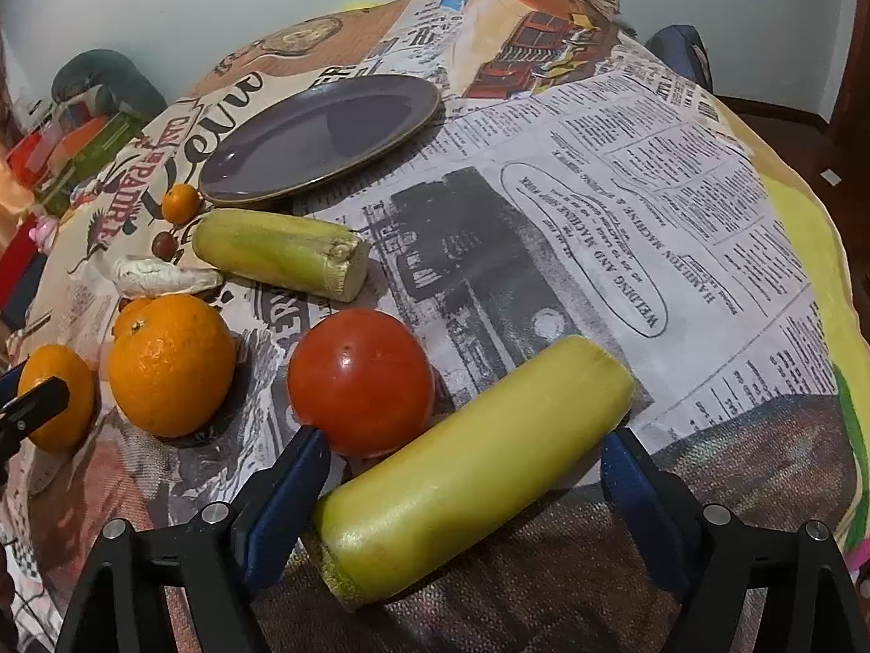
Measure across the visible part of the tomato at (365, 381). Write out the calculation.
Actual size ~ 4.3 cm
Opposite edges: (307, 425), (418, 342)
Size in the image = sqrt((418 - 307)**2 + (425 - 342)**2) = 139 px
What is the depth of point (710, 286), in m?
0.147
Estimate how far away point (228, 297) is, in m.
0.188
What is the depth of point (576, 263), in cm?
16.5
